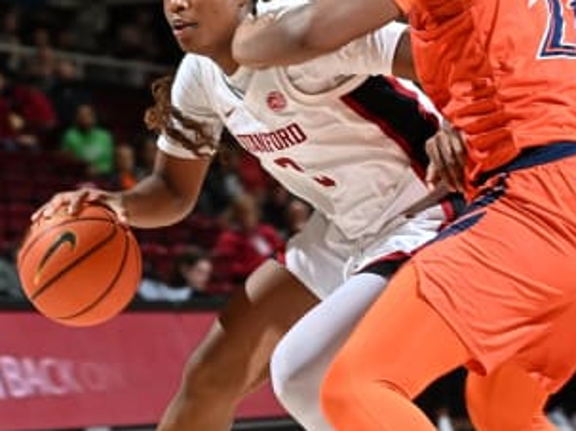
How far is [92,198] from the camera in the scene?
5.08 meters

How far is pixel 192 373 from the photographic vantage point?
492 centimetres

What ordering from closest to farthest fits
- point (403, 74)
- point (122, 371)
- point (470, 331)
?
point (470, 331) → point (403, 74) → point (122, 371)

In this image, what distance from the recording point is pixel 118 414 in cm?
1147

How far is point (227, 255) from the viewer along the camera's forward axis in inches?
570

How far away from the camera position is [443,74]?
162 inches

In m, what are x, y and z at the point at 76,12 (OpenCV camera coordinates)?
(-2.36, -2.28, 22.92)

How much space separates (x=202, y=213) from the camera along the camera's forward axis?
16.7m

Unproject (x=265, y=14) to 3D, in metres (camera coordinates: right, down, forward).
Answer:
(-0.05, -0.47, 4.76)

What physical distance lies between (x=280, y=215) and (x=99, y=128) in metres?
1.73

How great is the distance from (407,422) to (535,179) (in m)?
0.55

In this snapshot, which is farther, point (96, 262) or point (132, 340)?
point (132, 340)

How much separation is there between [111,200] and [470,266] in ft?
4.85

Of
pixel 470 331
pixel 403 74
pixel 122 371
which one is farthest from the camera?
pixel 122 371

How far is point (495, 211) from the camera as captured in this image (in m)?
3.95

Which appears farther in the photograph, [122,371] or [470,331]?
[122,371]

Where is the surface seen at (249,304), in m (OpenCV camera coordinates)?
(-0.09, 0.22, 4.94)

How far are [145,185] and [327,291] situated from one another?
0.56 metres

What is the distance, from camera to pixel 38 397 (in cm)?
1095

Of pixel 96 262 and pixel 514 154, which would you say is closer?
pixel 514 154

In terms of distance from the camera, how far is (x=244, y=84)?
15.7 ft

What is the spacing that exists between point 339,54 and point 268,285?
0.68m

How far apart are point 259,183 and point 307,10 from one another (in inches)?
570
